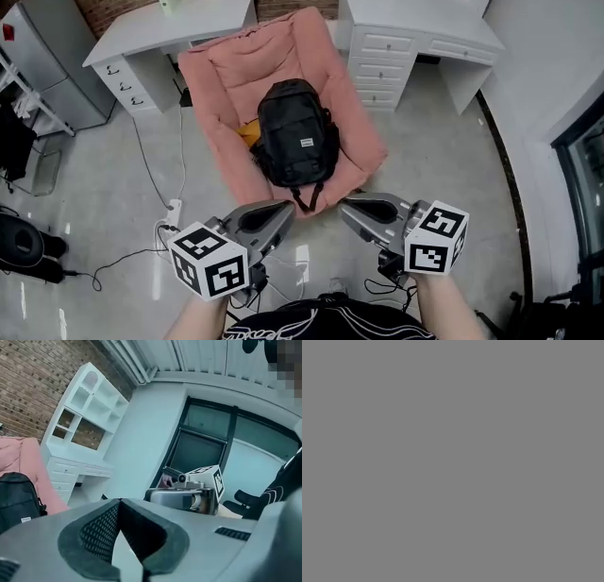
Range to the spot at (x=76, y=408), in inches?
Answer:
37.4
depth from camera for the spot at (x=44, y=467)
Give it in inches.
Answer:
20.1
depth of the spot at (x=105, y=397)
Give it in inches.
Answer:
52.9
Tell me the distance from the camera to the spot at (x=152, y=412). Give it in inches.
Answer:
70.4
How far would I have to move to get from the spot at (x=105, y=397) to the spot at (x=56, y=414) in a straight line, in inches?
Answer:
30.7
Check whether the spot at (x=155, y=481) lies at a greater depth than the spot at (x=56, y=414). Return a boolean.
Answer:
True
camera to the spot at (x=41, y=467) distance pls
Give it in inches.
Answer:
19.3
